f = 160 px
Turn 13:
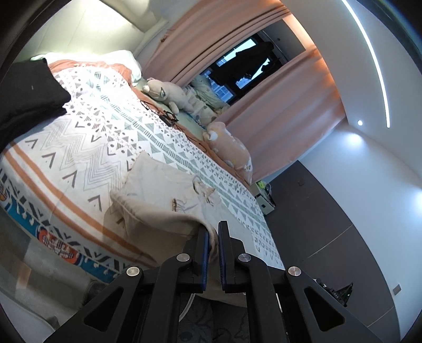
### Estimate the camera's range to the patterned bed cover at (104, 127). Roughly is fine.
~0.4 m

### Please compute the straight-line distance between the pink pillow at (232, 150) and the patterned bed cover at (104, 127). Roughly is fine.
~1.1 m

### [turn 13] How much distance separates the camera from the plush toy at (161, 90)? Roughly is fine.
~1.1 m

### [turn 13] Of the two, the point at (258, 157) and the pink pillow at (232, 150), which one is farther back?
The point at (258, 157)

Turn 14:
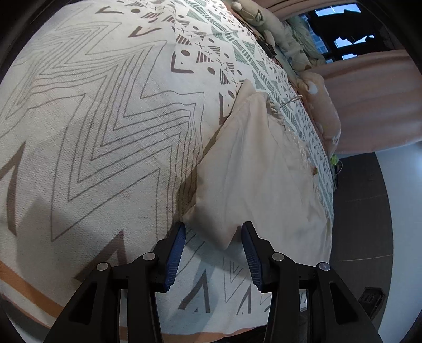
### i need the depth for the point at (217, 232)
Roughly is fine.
~0.1 m

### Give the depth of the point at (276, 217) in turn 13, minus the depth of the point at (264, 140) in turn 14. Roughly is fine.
1.8 m

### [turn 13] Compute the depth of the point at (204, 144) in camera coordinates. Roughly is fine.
~1.3 m

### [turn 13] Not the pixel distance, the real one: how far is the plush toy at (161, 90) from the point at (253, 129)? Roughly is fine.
~1.2 m

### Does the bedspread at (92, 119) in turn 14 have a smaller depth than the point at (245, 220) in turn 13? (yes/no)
Yes

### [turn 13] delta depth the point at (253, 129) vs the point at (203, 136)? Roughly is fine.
~0.4 m

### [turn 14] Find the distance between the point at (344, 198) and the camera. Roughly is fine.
~1.4 m

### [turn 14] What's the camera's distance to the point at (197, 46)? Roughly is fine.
~0.2 m

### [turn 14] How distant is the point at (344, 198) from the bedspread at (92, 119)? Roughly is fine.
~2.2 m

